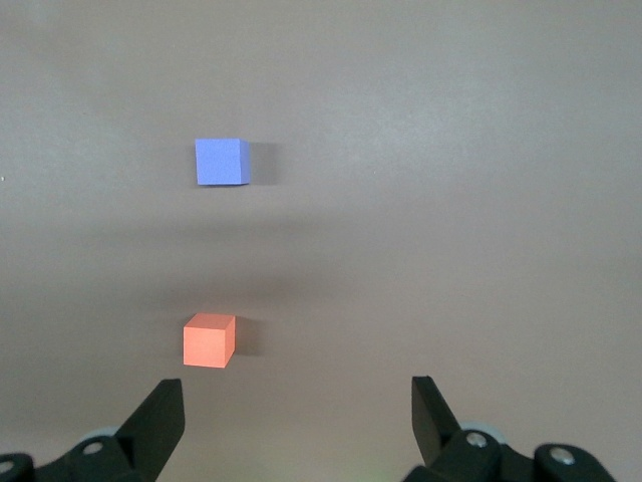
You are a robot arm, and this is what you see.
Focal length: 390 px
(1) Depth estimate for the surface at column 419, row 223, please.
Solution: 58.5 cm.
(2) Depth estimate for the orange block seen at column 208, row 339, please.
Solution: 56.5 cm.
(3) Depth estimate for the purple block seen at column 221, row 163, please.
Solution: 51.6 cm.
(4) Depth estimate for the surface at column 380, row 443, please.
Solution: 65.8 cm.
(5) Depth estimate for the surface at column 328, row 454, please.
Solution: 66.4 cm.
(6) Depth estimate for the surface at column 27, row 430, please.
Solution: 67.1 cm.
